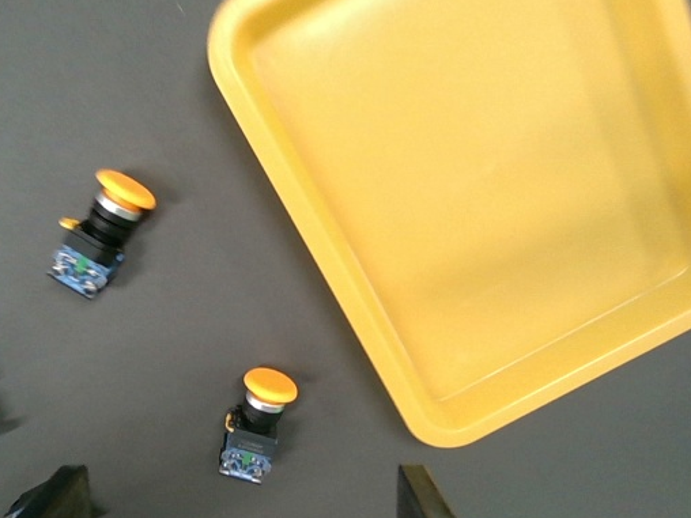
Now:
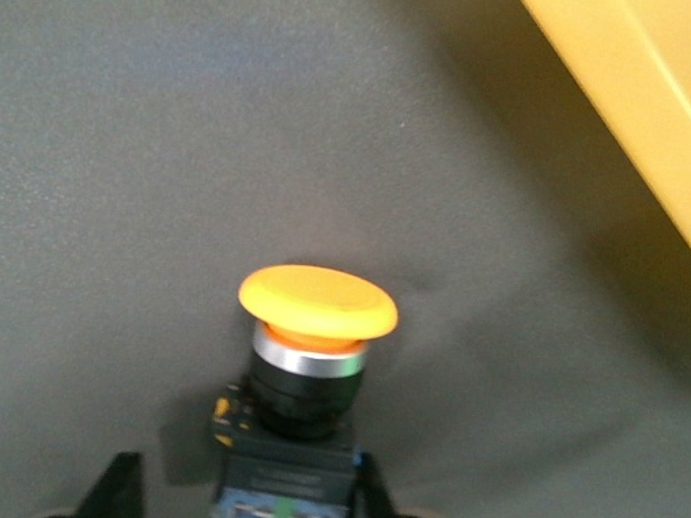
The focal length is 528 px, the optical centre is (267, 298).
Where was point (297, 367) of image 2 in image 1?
[260, 408]
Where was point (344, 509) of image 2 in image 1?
[269, 458]
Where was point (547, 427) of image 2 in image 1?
[347, 439]
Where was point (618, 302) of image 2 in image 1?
[376, 396]
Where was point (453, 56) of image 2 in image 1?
[329, 305]
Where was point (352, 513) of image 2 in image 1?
[272, 461]
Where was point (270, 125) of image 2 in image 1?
[261, 315]
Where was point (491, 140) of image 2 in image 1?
[339, 334]
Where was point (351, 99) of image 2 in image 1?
[292, 312]
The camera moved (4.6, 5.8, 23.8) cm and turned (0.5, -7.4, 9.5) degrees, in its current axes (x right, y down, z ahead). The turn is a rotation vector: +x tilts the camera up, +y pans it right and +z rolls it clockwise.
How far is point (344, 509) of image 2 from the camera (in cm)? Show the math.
In image 1: (269, 458)
Lens distortion: small
Without the rotation = (269, 458) rotated by (-0.5, 7.4, -9.5) degrees = (365, 457)
Parallax in y = 457 - 509 = -52 px
Pixels from centre = 457 - 298 = 159 px
Depth = (focal length * move down - pixels from centre * move ahead) / parallax = (528 * 5.8 - 159 * 23.8) / (-52) = (3062.4 - 3784.2) / (-52) = -721.8 / (-52) = 13.9 cm
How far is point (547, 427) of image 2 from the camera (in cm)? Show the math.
In image 1: (347, 439)
Lens distortion: small
Without the rotation = (347, 439) rotated by (-0.5, 7.4, -9.5) degrees = (442, 427)
Parallax in x = 442 - 547 = -105 px
Pixels from centre = 442 - 267 = 175 px
Depth = (focal length * move right - pixels from centre * move ahead) / parallax = (528 * 4.6 - 175 * 23.8) / (-105) = (2428.8 - 4165) / (-105) = -1736.2 / (-105) = 16.5 cm
